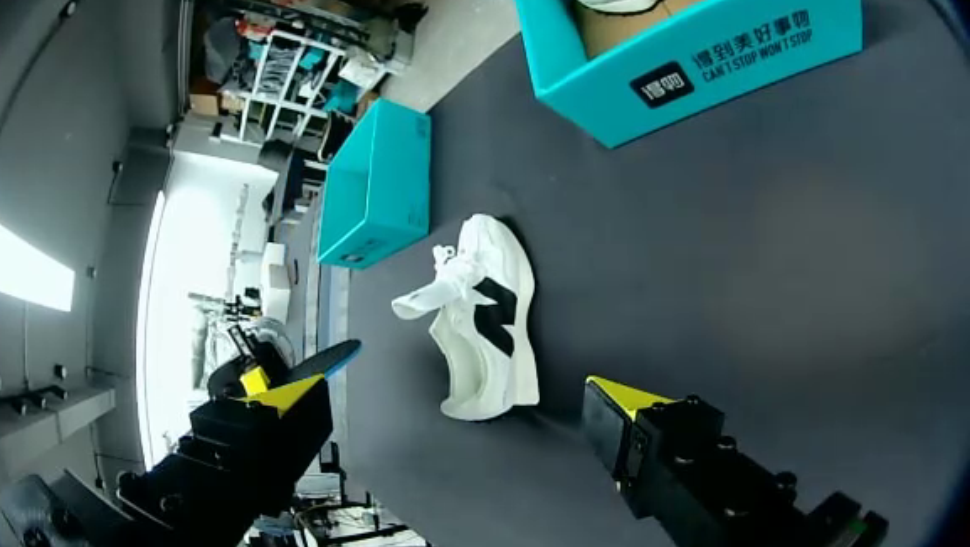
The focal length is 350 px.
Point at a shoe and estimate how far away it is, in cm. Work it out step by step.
Pixel: (478, 295)
Edge pixels: (442, 246), (517, 402)
Size in pixels = √((517 − 442)² + (402 − 246)²) = 173 px
Real size ≈ 23.9 cm
Depth = focal length × real size ÷ size in pixels = 350 × 23.9 ÷ 173 = 48.4 cm
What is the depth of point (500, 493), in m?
0.446
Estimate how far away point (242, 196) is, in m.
3.967
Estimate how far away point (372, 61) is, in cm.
301.7
